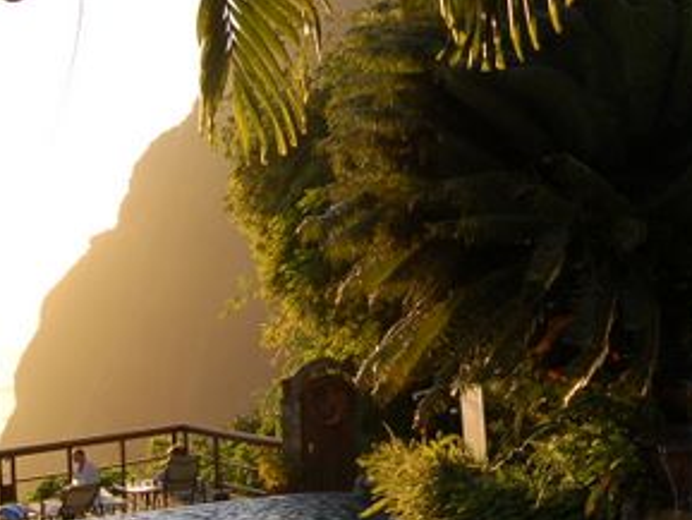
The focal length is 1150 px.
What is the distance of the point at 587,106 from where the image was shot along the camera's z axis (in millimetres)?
11005

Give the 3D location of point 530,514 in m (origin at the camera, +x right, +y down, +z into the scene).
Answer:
(1.75, 2.41, 10.77)

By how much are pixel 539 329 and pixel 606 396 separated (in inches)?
46.2

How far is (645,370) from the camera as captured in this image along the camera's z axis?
981 centimetres

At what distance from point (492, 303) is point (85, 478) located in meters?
7.07

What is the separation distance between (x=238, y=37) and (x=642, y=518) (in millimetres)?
7069

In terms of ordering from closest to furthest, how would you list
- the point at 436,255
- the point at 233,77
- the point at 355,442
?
the point at 233,77
the point at 436,255
the point at 355,442

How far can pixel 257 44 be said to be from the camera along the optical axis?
396 centimetres

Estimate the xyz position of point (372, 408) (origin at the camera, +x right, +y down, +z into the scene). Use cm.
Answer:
(45, 245, 1899)

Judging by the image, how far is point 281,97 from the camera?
13.3 ft

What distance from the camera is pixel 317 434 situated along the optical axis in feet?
54.3

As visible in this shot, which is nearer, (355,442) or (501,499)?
(501,499)

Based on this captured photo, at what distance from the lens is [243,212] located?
20169 millimetres

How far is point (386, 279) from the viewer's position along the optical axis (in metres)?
11.7

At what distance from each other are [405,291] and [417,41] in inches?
101

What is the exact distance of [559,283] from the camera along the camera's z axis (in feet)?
36.5

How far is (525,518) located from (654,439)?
1.76m

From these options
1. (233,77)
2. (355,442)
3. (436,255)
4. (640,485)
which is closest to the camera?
(233,77)

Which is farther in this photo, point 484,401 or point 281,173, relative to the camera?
point 281,173

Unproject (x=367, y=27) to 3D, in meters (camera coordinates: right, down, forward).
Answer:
(0.24, -2.51, 12.49)

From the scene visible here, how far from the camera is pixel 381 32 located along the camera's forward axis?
39.7 feet

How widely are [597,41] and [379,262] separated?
313cm

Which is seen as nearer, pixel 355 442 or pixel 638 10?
pixel 638 10
